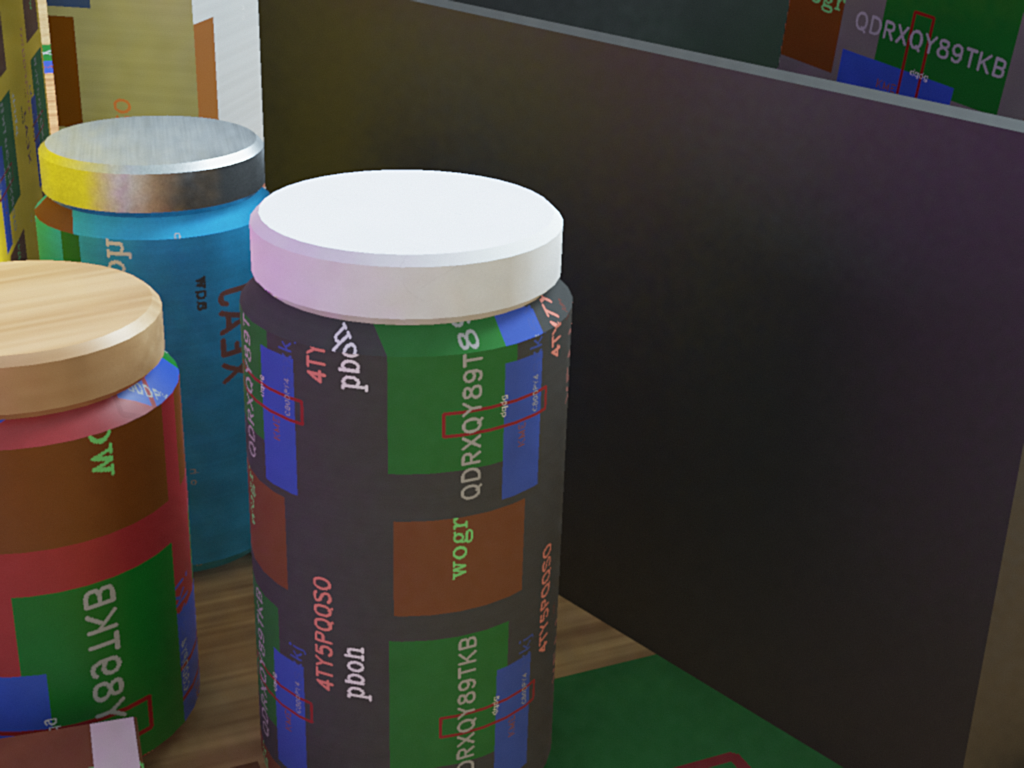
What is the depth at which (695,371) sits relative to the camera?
14.86 inches

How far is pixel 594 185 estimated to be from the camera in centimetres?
38.9

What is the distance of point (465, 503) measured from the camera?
306mm

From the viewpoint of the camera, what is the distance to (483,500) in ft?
1.010

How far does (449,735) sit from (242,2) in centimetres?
34.7

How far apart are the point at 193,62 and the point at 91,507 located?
0.833ft

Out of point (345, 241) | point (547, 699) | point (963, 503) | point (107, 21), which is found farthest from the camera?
point (107, 21)

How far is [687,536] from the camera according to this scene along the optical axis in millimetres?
395

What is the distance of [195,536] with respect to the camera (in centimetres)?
44.1

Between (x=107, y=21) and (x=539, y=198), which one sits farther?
(x=107, y=21)

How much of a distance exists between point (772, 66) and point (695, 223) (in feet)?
1.093

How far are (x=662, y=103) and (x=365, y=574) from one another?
5.59 inches

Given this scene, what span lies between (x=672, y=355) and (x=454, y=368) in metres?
0.105

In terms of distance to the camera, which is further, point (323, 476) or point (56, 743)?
point (56, 743)

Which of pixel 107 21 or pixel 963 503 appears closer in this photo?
pixel 963 503

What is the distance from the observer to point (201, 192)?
0.405 m

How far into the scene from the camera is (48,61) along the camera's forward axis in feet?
3.892

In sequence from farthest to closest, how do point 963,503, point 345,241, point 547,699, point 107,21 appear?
point 107,21
point 547,699
point 963,503
point 345,241

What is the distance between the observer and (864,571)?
0.351m

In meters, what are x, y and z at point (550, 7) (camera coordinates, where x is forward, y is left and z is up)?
(0.568, -0.015, 0.149)

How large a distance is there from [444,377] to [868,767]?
16.1cm

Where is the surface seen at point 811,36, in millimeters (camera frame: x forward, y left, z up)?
(545, -113, 131)

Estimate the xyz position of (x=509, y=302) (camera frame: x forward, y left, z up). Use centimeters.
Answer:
(29.7, 0.1, 1.7)
